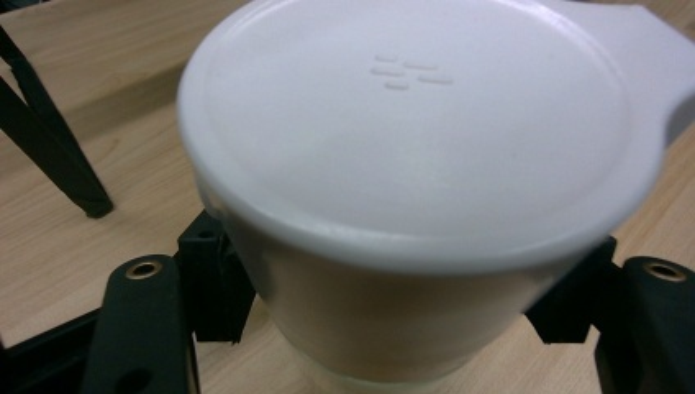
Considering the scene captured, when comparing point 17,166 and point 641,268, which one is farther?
point 17,166

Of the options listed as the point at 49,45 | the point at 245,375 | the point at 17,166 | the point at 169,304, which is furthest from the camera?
the point at 49,45

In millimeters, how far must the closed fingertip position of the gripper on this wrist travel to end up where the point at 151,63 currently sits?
254

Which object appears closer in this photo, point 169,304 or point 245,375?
point 169,304

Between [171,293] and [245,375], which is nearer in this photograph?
[171,293]

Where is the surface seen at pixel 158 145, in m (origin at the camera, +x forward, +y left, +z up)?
(0.221, 0.118, 0.033)

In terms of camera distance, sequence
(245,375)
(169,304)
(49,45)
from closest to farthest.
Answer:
(169,304) < (245,375) < (49,45)

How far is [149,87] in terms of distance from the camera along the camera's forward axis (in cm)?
25.5

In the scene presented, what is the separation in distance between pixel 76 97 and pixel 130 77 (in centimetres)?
3.7

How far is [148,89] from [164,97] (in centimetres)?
1.7

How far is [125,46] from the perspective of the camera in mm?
288

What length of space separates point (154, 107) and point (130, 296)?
0.215m

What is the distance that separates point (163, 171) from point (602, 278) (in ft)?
0.698

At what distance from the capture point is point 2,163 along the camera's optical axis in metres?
0.209

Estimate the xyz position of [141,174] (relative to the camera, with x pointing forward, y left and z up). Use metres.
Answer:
(0.207, 0.120, 0.013)

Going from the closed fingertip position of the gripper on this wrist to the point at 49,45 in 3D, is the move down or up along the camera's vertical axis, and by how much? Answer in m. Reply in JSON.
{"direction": "up", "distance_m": 0.130}

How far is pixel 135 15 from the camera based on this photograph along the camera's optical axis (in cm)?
32.1

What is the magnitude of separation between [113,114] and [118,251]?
109 mm

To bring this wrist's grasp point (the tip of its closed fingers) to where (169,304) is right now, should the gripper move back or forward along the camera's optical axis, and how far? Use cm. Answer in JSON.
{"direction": "back", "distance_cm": 5.1}

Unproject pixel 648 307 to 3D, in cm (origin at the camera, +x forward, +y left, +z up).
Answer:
(6.1, -5.2, -1.9)

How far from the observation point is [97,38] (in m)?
0.295

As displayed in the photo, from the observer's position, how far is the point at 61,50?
282 mm

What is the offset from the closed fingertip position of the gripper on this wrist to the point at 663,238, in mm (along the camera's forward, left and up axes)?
(80, -164, -15)

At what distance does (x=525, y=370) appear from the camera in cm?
15.4

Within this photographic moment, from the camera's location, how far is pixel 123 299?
64 mm

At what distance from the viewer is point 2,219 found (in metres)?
0.187

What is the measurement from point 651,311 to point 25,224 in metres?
0.254
